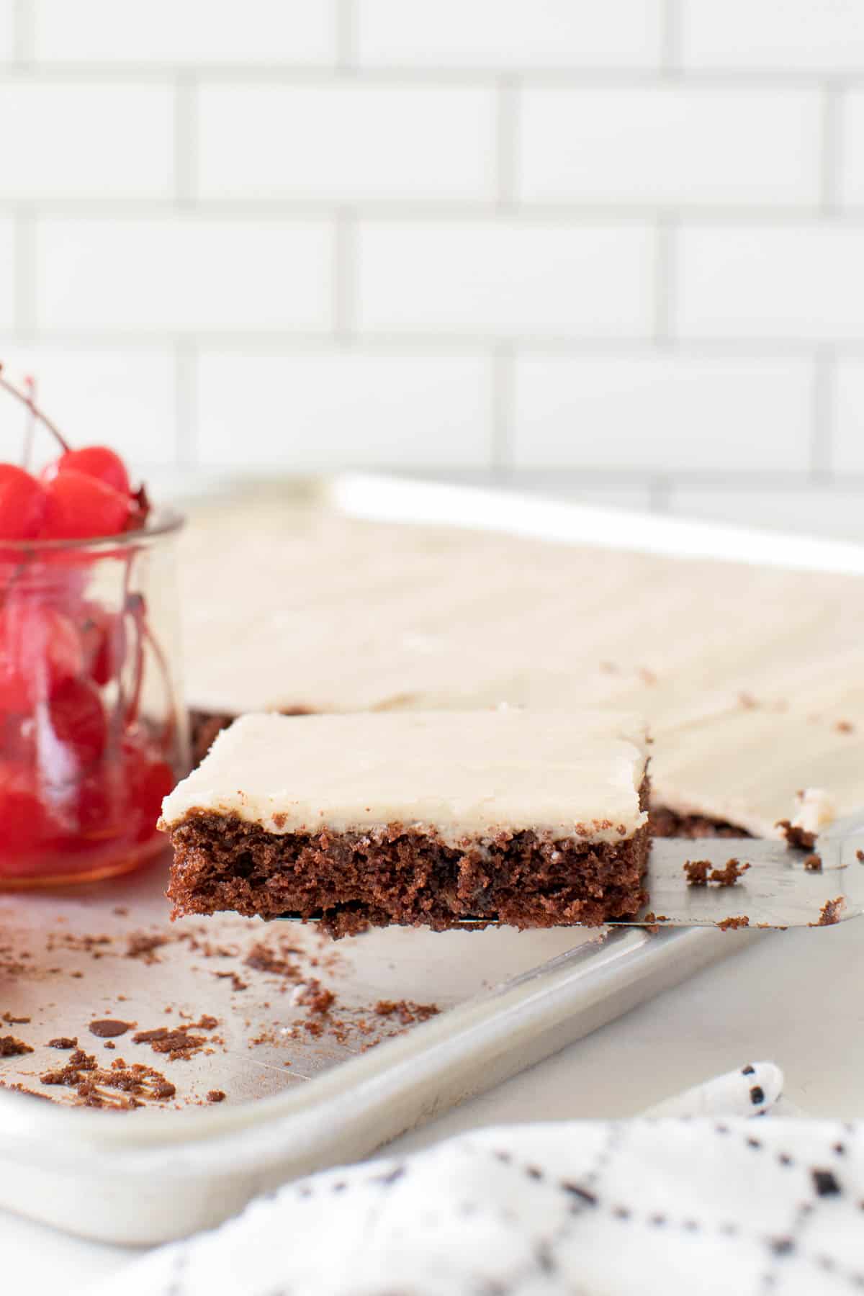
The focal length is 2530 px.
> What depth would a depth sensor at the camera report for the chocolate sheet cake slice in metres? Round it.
about 0.37 m
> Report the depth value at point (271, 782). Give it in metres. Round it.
about 0.38 m
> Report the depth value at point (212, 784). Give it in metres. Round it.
about 0.38 m
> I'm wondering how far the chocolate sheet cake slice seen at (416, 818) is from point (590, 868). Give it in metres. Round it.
about 0.03 m
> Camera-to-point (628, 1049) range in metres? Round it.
about 0.37 m
